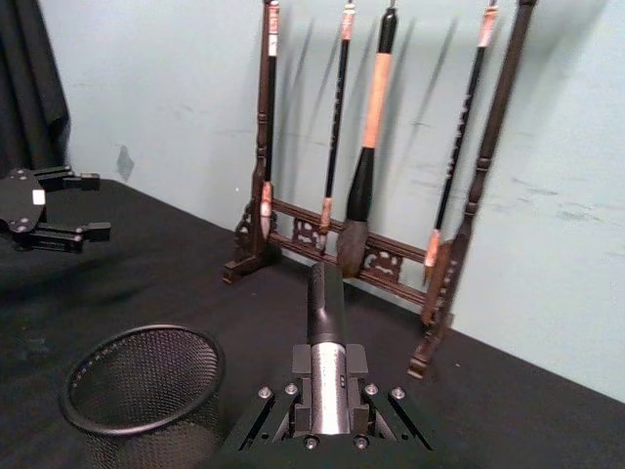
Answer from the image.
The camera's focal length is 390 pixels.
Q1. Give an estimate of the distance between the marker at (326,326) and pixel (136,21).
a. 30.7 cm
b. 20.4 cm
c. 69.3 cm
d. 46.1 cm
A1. c.

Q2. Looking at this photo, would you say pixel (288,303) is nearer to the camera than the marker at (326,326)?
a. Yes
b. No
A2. b.

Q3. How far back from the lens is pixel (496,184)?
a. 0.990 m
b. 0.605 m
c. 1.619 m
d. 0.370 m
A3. d.

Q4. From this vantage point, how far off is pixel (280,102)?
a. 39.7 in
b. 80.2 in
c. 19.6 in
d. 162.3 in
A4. c.

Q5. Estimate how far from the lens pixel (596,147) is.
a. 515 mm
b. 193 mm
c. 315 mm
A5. c.

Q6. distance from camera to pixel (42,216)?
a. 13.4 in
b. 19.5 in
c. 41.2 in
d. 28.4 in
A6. a.

